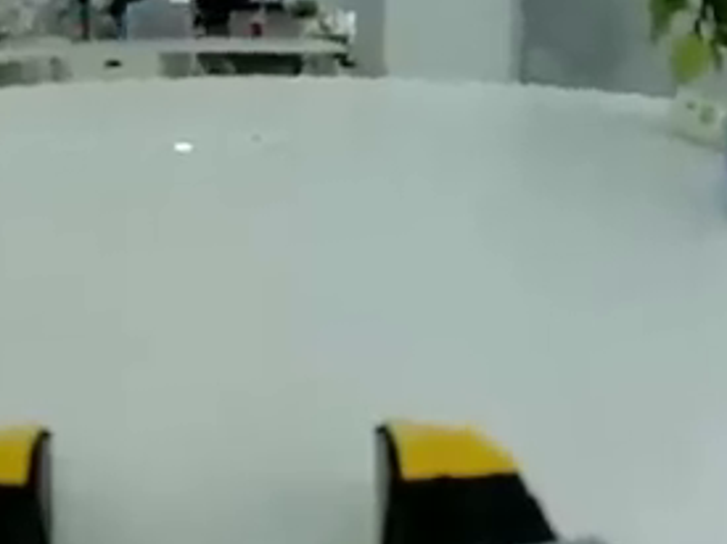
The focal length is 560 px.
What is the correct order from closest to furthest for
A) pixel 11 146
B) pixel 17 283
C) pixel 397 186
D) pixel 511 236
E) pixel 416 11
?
pixel 17 283
pixel 511 236
pixel 397 186
pixel 11 146
pixel 416 11

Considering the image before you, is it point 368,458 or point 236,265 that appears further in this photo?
point 236,265

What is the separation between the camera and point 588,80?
2591mm

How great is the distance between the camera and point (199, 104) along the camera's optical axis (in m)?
0.67

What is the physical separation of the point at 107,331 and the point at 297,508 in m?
0.10

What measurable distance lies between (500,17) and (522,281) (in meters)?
2.50

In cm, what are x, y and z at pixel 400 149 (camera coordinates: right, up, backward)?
(3.4, 10.6, -48.0)

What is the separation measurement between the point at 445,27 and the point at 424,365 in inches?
97.33

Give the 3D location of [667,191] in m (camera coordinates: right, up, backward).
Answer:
(0.260, 0.054, -0.412)

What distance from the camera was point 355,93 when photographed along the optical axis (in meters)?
0.80

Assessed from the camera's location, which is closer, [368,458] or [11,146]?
[368,458]

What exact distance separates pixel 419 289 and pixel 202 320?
94mm

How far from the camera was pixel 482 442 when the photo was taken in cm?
11.0

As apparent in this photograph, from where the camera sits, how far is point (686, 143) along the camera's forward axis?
616 millimetres

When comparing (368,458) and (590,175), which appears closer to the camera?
(368,458)

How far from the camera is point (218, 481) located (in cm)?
13.3

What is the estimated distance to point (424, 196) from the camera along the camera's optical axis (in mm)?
361

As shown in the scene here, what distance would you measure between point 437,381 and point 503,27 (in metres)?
2.59

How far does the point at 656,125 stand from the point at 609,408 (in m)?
0.71

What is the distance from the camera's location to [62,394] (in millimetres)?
152

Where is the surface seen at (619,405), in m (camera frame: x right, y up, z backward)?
(0.089, -0.047, -0.172)

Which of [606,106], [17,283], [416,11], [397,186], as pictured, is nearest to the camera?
[17,283]

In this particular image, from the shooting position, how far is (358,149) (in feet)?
1.56
